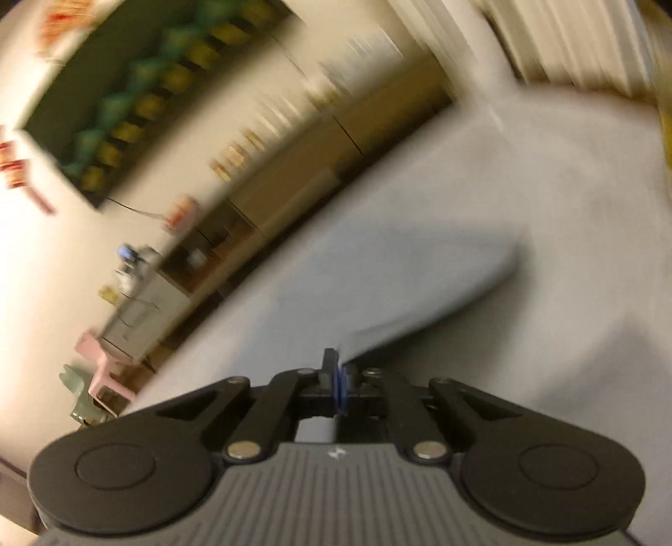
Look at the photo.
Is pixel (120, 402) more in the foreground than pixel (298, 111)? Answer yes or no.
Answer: No.
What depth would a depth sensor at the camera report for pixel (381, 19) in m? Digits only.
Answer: 1.27
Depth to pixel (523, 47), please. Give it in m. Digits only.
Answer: 1.12
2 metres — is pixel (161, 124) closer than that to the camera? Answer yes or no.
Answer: Yes.
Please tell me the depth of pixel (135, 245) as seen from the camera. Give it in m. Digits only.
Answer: 1.58
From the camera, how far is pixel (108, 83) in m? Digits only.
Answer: 0.98
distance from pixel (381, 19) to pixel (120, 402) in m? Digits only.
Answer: 3.13
